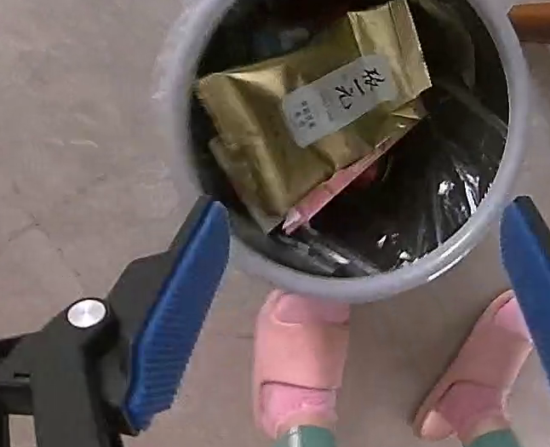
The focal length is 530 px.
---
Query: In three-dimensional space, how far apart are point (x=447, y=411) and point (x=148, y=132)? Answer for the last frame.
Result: around 49.3 cm
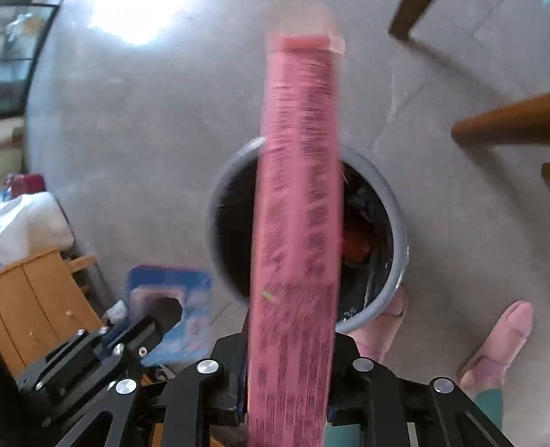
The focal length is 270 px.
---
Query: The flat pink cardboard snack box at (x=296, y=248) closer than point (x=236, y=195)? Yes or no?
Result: yes
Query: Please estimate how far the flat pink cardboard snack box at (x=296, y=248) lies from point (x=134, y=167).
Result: around 78.1 cm
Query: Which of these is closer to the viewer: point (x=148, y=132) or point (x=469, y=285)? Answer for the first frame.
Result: point (x=148, y=132)
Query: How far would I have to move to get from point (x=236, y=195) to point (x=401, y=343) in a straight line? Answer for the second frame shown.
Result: around 47.1 cm
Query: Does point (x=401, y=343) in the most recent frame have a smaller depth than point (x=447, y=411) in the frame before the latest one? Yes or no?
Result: yes
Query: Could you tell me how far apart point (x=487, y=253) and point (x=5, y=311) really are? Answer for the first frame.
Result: around 58.9 cm
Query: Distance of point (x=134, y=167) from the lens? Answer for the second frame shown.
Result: around 70.6 cm
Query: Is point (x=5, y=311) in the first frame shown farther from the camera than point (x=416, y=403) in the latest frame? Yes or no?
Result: yes
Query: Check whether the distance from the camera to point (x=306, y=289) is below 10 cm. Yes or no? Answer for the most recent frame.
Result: yes
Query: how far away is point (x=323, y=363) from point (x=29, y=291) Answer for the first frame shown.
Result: around 33.5 cm
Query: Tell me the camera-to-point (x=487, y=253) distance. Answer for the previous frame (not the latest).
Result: around 62.2 cm
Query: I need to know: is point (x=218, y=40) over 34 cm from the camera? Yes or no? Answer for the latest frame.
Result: yes
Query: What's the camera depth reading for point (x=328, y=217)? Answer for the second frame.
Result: around 7.4 cm
